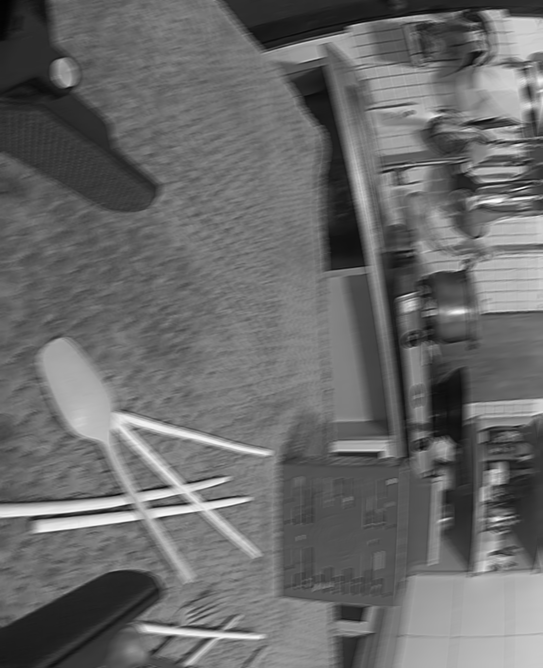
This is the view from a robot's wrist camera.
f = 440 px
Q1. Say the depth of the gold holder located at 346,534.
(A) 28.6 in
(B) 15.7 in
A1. B

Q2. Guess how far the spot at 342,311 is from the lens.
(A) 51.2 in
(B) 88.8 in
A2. A

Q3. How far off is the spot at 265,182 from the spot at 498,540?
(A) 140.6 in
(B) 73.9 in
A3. B

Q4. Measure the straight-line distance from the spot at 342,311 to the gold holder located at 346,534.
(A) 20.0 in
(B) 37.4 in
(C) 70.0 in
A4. B

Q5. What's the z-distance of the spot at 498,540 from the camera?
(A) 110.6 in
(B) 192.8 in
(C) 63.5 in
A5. C

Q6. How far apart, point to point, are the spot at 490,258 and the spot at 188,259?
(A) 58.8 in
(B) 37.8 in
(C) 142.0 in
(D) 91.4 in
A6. A

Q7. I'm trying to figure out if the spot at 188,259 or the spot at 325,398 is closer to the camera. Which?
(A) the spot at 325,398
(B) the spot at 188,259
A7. B

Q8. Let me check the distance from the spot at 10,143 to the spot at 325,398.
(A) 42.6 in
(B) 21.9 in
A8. B

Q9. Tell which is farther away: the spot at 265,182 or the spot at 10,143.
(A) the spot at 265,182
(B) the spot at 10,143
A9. A

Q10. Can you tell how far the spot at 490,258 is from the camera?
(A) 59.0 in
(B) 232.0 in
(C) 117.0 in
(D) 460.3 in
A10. A

